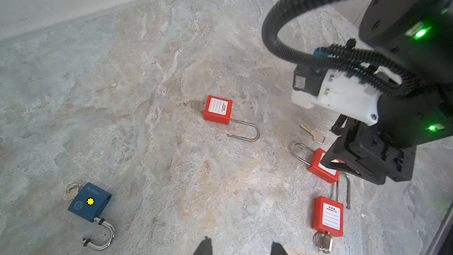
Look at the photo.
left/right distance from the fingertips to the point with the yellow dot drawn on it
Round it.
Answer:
Left: 8 inches
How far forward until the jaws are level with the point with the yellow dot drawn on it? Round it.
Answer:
5 inches
